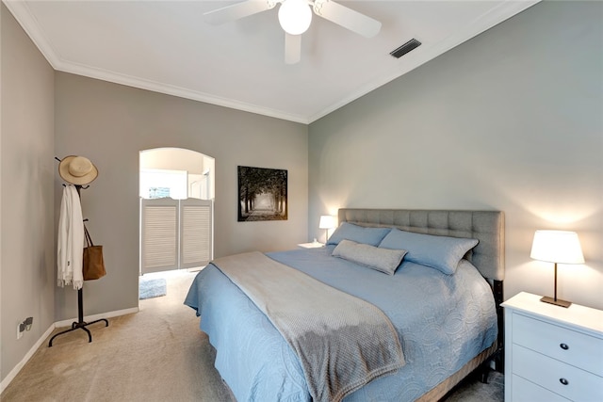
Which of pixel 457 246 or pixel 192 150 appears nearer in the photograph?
pixel 457 246

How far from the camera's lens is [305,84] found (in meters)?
3.20

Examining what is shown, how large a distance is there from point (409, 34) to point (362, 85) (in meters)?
0.99

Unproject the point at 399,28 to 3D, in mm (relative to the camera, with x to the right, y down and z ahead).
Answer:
(878, -1537, 2189)

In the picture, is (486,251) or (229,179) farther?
(229,179)

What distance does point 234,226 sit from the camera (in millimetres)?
3807

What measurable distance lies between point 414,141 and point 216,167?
106 inches

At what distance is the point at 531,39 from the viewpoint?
1.88 m

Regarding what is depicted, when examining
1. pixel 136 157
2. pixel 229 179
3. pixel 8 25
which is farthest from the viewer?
pixel 229 179

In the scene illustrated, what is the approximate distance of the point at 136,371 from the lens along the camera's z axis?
6.40 ft

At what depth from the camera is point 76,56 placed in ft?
8.40

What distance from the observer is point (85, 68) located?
276cm

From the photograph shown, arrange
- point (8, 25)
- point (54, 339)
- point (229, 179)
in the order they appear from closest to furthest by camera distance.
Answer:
point (8, 25), point (54, 339), point (229, 179)

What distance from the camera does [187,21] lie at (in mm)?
2072

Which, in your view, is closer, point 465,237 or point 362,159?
point 465,237

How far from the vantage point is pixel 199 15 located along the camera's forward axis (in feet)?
6.63

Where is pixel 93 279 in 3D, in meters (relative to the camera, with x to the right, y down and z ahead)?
(-2.09, 0.79, 2.47)

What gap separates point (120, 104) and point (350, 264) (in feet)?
10.8

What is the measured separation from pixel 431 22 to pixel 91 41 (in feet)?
10.3

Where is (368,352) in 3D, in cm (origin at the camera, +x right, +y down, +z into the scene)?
(33, 73, 119)

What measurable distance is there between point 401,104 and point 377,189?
1054mm

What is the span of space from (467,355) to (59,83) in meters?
4.55

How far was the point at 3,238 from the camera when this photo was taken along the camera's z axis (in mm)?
1776
